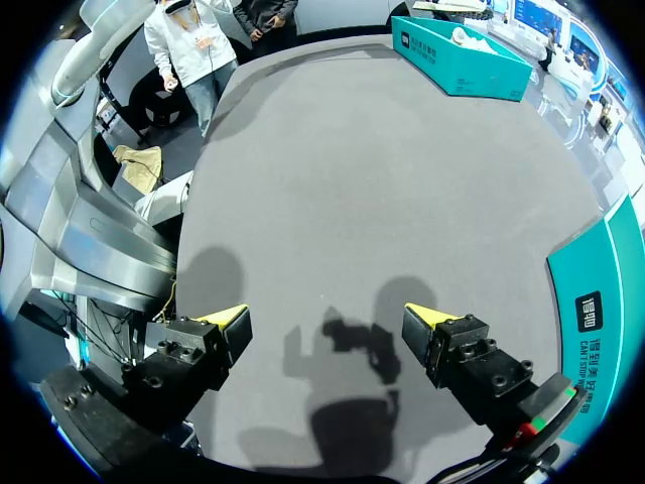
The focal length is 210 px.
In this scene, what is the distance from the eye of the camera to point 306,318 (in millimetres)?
244

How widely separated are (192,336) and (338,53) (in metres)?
0.82

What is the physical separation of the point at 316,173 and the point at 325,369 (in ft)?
0.92

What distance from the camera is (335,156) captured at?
0.34 meters

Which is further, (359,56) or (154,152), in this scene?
(154,152)

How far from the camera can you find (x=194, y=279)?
0.29 m

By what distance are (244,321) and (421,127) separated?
40.4 cm

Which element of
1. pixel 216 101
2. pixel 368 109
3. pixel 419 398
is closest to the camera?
pixel 419 398

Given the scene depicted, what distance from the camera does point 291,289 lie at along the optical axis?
26.2cm

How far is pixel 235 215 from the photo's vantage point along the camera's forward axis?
0.33m

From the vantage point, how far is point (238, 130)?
43.1 centimetres

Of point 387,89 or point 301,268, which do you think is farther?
point 387,89

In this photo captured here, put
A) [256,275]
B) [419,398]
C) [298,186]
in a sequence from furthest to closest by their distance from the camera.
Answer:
[298,186] > [256,275] > [419,398]

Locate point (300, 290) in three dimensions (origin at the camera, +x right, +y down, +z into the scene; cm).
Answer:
(-3.3, 7.3, 25.9)

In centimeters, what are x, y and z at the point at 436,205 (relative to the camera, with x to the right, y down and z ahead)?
(15.4, -3.8, 27.2)

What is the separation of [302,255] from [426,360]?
8.62 inches

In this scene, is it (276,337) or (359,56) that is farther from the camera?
(359,56)

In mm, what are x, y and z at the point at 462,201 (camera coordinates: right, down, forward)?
(198, -46, 266)

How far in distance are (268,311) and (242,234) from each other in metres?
0.12

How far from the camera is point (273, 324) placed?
247 mm

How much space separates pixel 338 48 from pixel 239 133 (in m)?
0.54

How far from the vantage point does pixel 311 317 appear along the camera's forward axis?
243 millimetres

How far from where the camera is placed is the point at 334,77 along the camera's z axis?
46.6 centimetres
